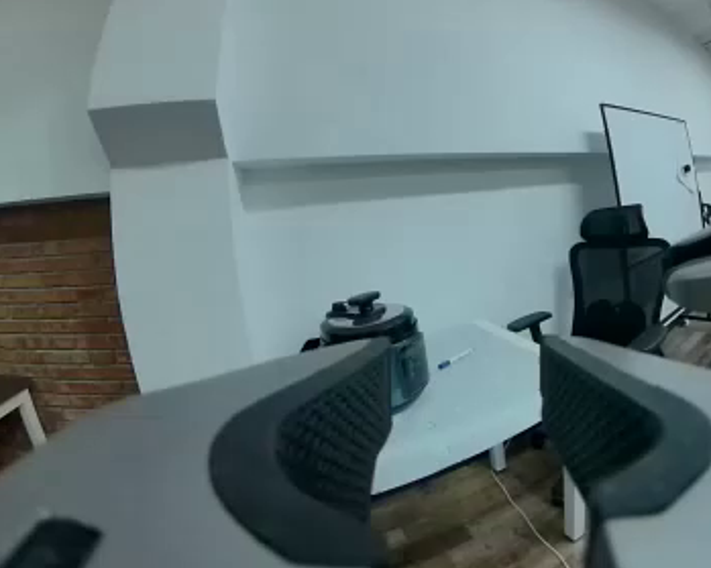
### From this vantage point, how far off is the cooker at (410, 371)?
~74.6 cm

### Which one is closer up, point (498, 312) or point (310, 198)?
Point (310, 198)

### Compared with point (314, 82), is point (677, 226) closer to the camera?
No

### What is the depth value of point (626, 112)?
~103.9 cm

### Need depth of point (200, 237) from the camera.
~97.5 cm

### Need depth of point (231, 108) from the camera.
~95.1 cm

